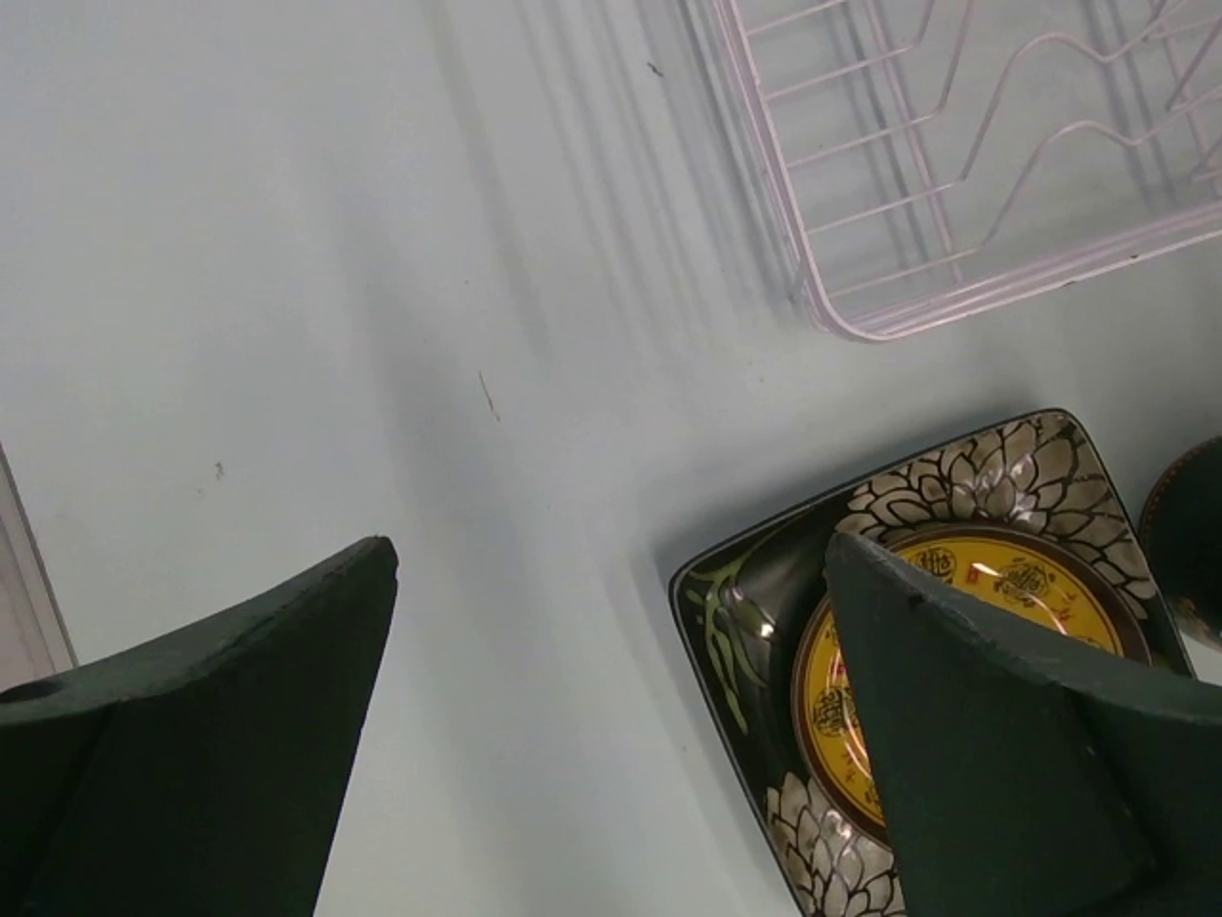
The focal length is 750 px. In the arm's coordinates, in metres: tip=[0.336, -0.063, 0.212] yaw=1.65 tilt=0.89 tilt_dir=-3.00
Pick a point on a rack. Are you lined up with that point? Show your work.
Rack: at (965, 157)
Going straight down, the gripper lands at: (649, 505)
Gap right in the picture ≈ 0.145 m
Gap up in the picture ≈ 0.158 m
Picture right, in the arm's axes = (cos(yaw), sin(yaw)) = (cos(1.65), sin(1.65)) = (-0.079, 0.997)
Picture up, in the arm's axes = (-sin(yaw), cos(yaw)) = (-0.997, -0.079)
Move = gap right × picture right + gap up × picture up = 0.145 × (-0.079, 0.997) + 0.158 × (-0.997, -0.079) = (-0.169, 0.132) m
Target = tip + move = (0.336, -0.063) + (-0.169, 0.132) = (0.167, 0.069) m
Distance to move = √((-0.169)² + 0.132²) = 0.214 m
Lined up (within 0.02 m)? 0.214 ≥ 0.02, so no
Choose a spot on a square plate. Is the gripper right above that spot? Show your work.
Square plate: at (1028, 472)
Going straight down, the gripper lands at: (649, 505)
Gap right in the picture ≈ 0.165 m
Gap up in the picture ≈ 0.014 m
Picture right, in the arm's axes = (cos(yaw), sin(yaw)) = (cos(1.65), sin(1.65)) = (-0.079, 0.997)
Picture up, in the arm's axes = (-sin(yaw), cos(yaw)) = (-0.997, -0.079)
Move = gap right × picture right + gap up × picture up = 0.165 × (-0.079, 0.997) + 0.014 × (-0.997, -0.079) = (-0.027, 0.163) m
Target = tip + move = (0.336, -0.063) + (-0.027, 0.163) = (0.309, 0.100) m
Distance to move = √((-0.027)² + 0.163²) = 0.165 m
Lined up (within 0.02 m)? 0.165 ≥ 0.02, so no
